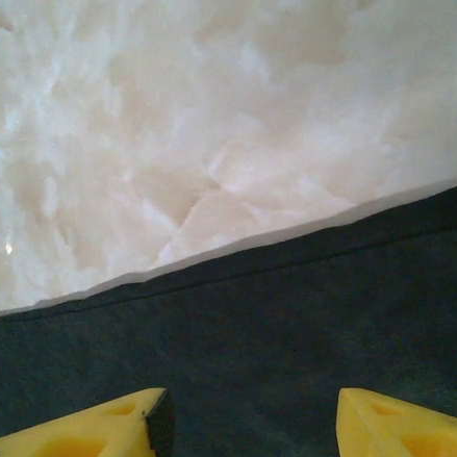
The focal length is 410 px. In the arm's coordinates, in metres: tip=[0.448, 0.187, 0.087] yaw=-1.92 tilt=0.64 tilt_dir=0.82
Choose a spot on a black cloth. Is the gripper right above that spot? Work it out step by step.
Black cloth: pixel (440, 302)
Going straight down, the gripper lands at: (362, 315)
Error right in the picture ≈ 0.025 m
Error up in the picture ≈ 0.009 m
Picture right, in the arm's axes = (cos(yaw), sin(yaw)) = (cos(-1.92), sin(-1.92)) = (-0.342, -0.940)
Picture up, in the arm's axes = (-sin(yaw), cos(yaw)) = (0.940, -0.342)
Move = error right × picture right + error up × picture up = 0.025 × (-0.342, -0.940) + 0.009 × (0.940, -0.342) = (0.000, -0.027) m
Target = tip + move = (0.448, 0.187) + (0.000, -0.027) = (0.448, 0.160) m
Length of the move = √(0.000² + (-0.027)²) = 0.027 m
Lined up (within 0.02 m)? 0.027 ≥ 0.02, so no
